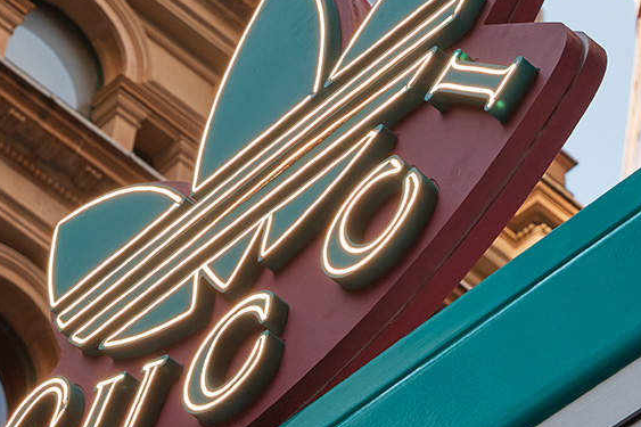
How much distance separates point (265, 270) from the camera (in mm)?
8047

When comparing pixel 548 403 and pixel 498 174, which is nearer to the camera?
pixel 548 403

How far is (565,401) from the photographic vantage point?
4878 mm

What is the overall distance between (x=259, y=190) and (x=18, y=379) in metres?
11.3

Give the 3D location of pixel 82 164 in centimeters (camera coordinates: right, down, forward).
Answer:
(-281, -58, 2005)

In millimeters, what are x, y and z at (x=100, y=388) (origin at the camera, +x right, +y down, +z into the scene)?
(-1077, 858, 8356)

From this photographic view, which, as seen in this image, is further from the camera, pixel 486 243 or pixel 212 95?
pixel 212 95

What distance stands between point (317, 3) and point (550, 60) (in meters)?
2.11

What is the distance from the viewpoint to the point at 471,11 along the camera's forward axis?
804 centimetres

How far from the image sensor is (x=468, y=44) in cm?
803

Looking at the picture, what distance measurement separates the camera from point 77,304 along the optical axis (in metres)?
9.11

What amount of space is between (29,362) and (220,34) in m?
6.48

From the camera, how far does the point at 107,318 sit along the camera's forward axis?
8.80m

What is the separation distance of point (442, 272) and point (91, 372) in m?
2.20

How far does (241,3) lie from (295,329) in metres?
17.1

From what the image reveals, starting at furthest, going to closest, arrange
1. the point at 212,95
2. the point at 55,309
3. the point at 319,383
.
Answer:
the point at 212,95 → the point at 55,309 → the point at 319,383

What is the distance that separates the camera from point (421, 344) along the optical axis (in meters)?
5.74

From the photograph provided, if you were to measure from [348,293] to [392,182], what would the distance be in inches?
21.1

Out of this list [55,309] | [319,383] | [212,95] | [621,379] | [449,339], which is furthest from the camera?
[212,95]

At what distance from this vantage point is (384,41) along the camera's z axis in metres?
8.45

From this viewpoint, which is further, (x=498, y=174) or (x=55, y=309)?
(x=55, y=309)

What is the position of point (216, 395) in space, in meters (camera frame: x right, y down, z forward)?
(-0.46, 0.80, 7.51)

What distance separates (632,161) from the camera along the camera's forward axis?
23487 mm
